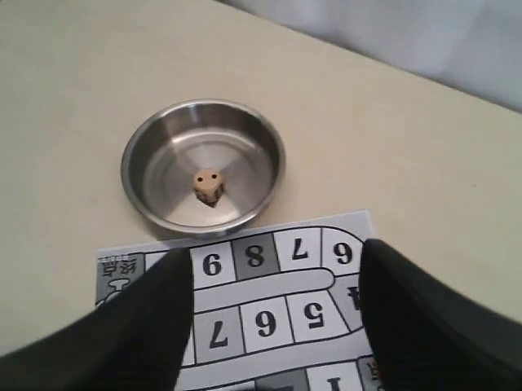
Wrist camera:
Hey, how wide's the bowl?
17.6 cm
the depth at the bowl?
50.4 cm
How much is the width of the die?
3.3 cm
